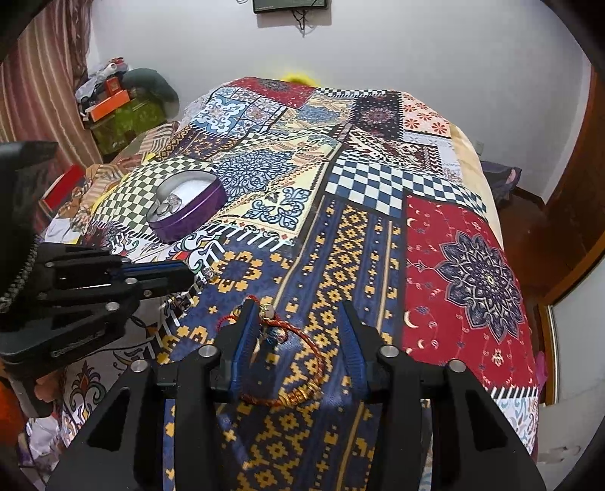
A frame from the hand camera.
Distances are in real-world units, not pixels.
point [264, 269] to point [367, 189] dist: 14 cm
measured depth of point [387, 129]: 49 cm
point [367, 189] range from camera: 23 cm
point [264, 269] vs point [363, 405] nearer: point [363, 405]
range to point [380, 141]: 38 cm
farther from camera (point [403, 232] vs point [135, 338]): point [403, 232]
